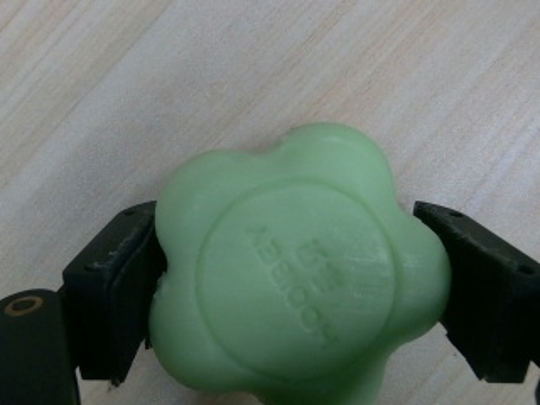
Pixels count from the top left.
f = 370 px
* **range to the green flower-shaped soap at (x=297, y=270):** 6.7 cm.
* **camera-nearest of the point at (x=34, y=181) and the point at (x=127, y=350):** The point at (x=127, y=350).
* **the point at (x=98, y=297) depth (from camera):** 6.3 cm.
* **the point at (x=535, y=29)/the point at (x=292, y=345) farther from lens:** The point at (x=535, y=29).
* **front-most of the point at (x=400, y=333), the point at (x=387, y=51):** The point at (x=400, y=333).
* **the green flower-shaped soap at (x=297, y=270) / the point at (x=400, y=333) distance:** 2.3 cm.
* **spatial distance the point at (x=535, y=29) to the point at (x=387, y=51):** 4.5 cm.
